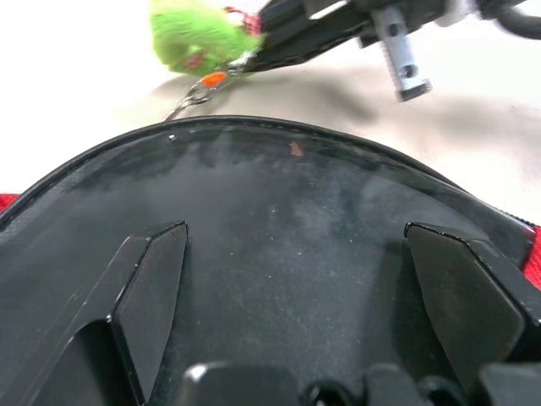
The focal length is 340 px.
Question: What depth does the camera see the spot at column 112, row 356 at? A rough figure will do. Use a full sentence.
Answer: The scene depth at the spot at column 112, row 356 is 2 inches.

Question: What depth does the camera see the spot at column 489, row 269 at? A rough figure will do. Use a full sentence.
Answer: The scene depth at the spot at column 489, row 269 is 3 inches.

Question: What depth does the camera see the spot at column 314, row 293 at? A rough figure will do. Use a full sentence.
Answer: The scene depth at the spot at column 314, row 293 is 4 inches.

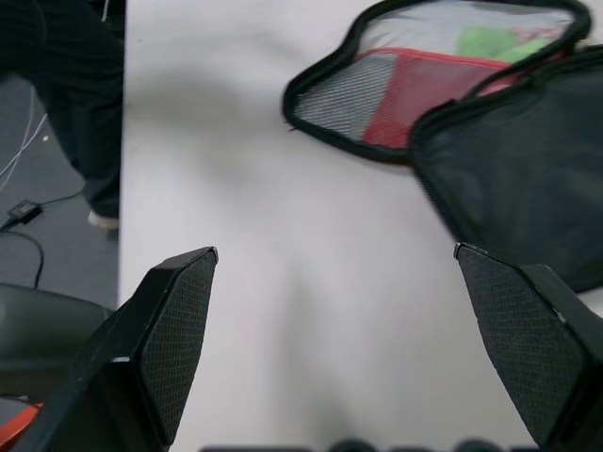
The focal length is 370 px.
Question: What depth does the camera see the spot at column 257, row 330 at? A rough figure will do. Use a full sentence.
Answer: The scene depth at the spot at column 257, row 330 is 6 inches.

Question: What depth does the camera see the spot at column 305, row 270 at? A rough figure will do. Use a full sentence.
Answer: The scene depth at the spot at column 305, row 270 is 7 inches.

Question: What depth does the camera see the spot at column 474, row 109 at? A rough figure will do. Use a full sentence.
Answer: The scene depth at the spot at column 474, row 109 is 9 inches.

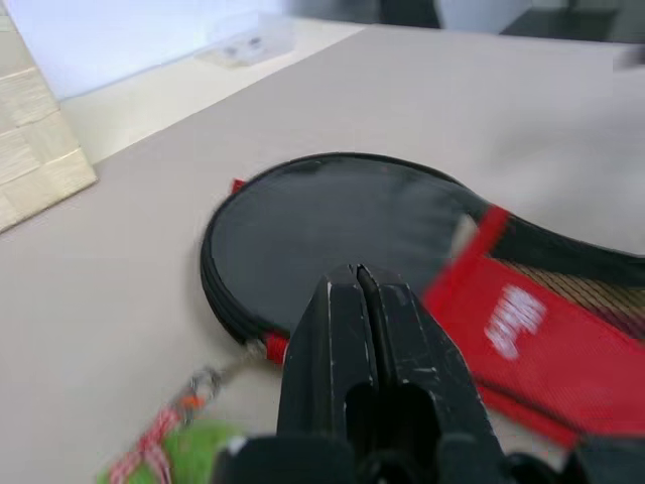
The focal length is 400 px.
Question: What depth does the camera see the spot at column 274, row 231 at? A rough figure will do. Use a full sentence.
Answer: The scene depth at the spot at column 274, row 231 is 10 inches.

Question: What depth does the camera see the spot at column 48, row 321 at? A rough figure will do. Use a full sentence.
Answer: The scene depth at the spot at column 48, row 321 is 9 inches.

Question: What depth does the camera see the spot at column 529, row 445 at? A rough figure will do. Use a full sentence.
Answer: The scene depth at the spot at column 529, row 445 is 6 inches.

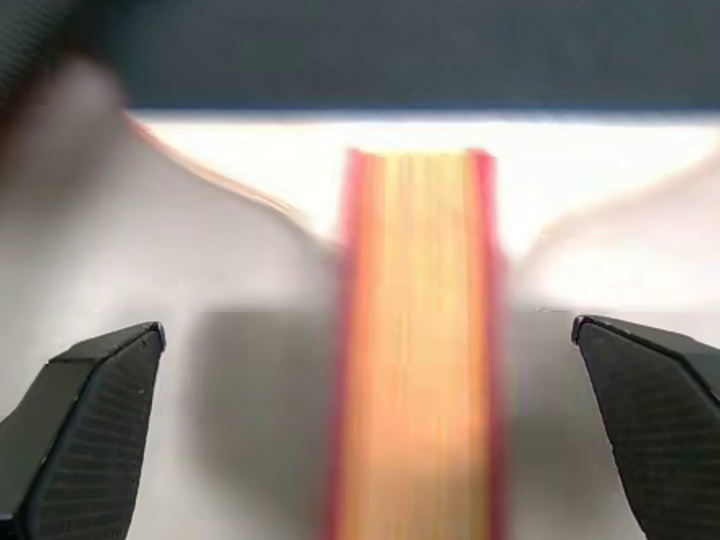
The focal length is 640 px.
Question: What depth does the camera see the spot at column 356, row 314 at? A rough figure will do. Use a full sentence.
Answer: The scene depth at the spot at column 356, row 314 is 4 inches.

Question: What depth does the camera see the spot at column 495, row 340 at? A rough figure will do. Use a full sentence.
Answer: The scene depth at the spot at column 495, row 340 is 4 inches.

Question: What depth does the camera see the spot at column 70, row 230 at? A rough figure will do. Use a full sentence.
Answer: The scene depth at the spot at column 70, row 230 is 5 inches.

